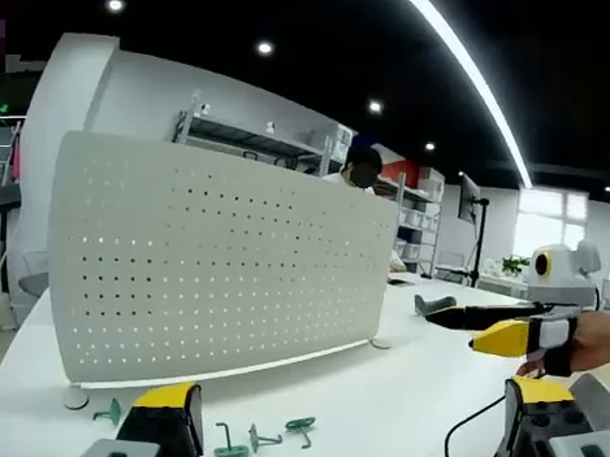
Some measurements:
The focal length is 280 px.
Input: Is the spot at (256,46) nearer the camera than the spot at (263,294), or is it the reverse? Return JSON.
Output: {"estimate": "spot at (263,294)"}
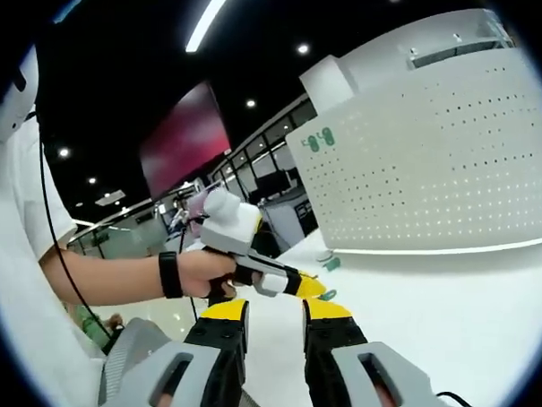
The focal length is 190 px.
Input: Is the spot at (161,235) nearer the camera than the spot at (250,210), or is it the reverse? Return JSON.
Output: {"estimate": "spot at (250,210)"}
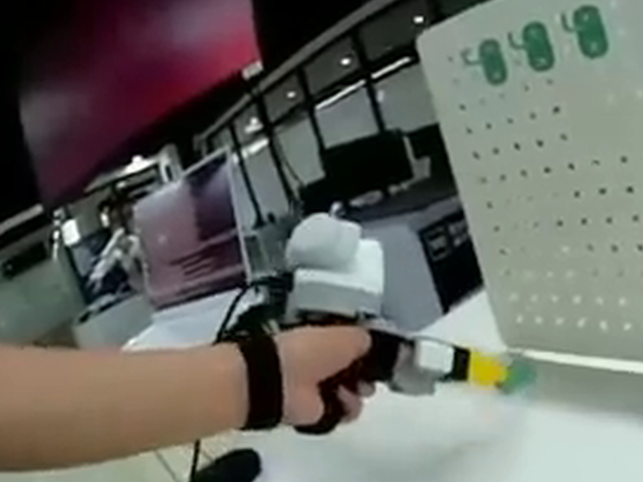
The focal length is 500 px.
Input: Is the spot at (561,313) nearer the camera than the spot at (641,213), or is it the reverse? Return JSON.
Output: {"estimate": "spot at (641,213)"}
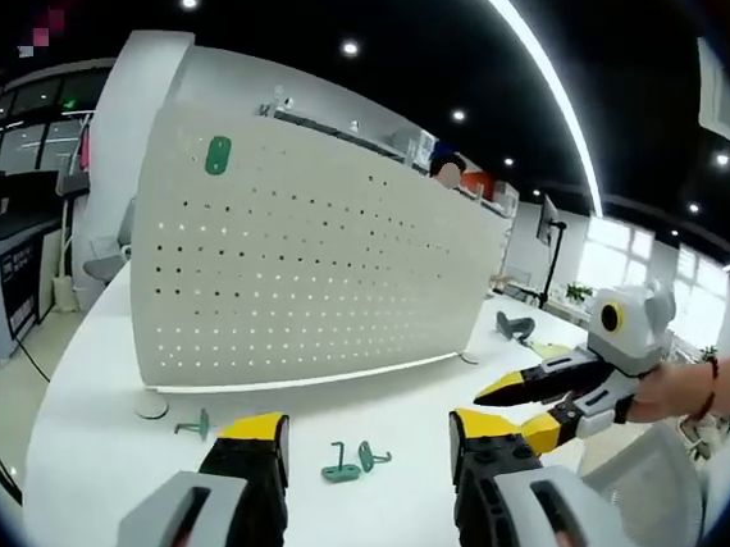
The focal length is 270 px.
Input: Is the spot at (500,334) nearer the camera than the spot at (544,317), or is it the reverse? Return JSON.
Output: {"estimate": "spot at (500,334)"}
